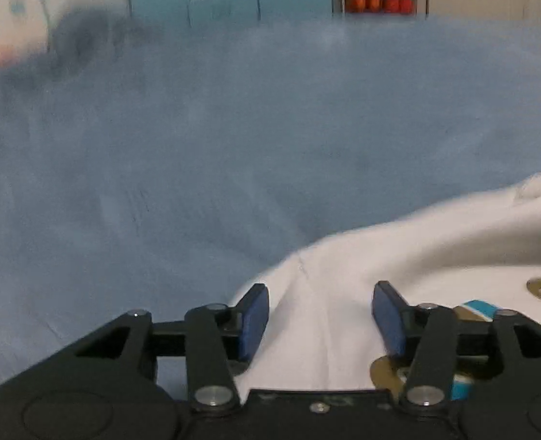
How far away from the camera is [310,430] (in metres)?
0.05

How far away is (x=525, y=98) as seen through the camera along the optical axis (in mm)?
418

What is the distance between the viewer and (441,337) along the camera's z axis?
0.263 ft

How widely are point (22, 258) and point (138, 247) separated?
0.12 m

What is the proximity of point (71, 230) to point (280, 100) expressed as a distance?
1.044 ft

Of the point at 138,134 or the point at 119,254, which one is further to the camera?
the point at 138,134

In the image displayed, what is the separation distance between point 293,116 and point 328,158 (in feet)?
0.39

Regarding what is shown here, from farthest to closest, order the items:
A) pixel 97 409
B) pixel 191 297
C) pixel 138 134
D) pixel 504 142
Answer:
pixel 138 134 > pixel 504 142 > pixel 191 297 > pixel 97 409

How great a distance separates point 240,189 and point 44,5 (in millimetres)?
1365

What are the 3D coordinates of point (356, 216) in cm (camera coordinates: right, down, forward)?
(6.2, -0.2, 25.8)

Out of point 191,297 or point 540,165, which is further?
point 540,165

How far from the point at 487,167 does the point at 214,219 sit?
0.25 m

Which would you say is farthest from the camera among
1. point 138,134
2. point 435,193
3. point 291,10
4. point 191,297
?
point 291,10

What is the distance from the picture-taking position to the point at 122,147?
0.42m

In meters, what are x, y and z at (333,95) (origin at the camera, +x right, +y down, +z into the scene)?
(0.084, -0.171, 0.473)

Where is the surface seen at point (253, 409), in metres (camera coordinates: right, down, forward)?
(-0.004, 0.035, 0.060)

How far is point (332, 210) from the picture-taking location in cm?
26.9

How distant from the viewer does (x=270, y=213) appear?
10.99 inches

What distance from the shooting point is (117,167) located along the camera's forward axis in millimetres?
376

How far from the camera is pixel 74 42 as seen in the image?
79.1 centimetres

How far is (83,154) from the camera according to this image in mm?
416

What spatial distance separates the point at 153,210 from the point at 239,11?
5.615 feet

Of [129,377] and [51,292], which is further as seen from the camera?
[51,292]
